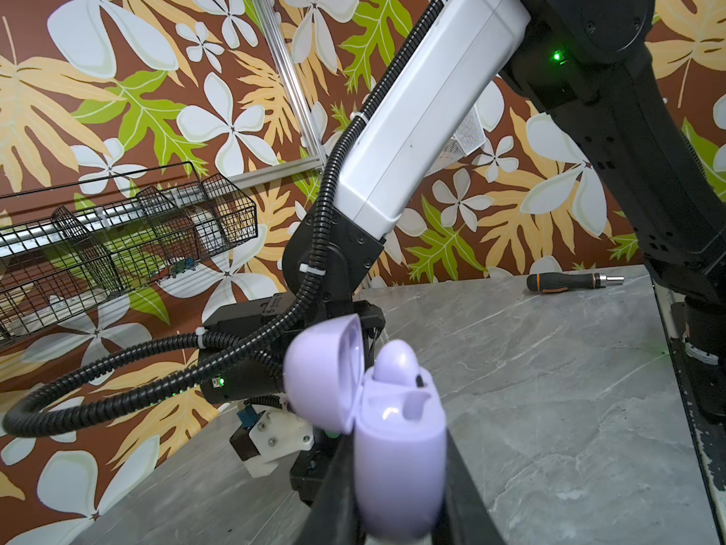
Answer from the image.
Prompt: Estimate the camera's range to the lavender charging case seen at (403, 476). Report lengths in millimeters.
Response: Approximately 63 mm.

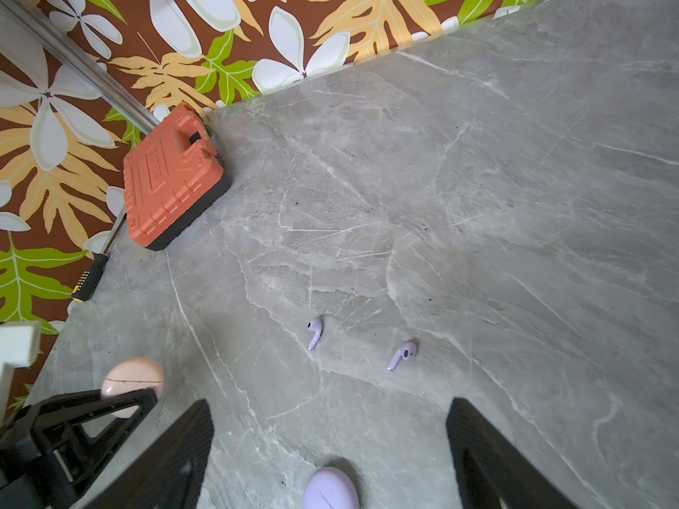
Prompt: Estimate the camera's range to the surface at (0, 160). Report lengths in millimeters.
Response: Approximately 500 mm.

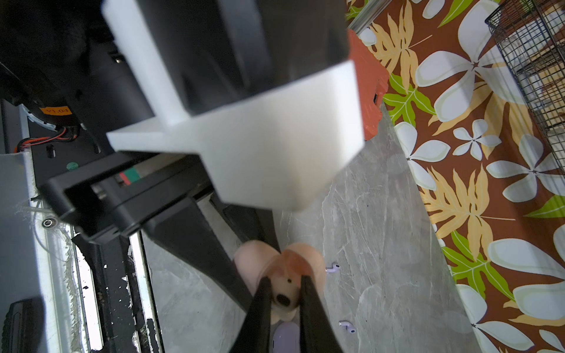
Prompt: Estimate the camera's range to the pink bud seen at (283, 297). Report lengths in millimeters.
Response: Approximately 91 mm.

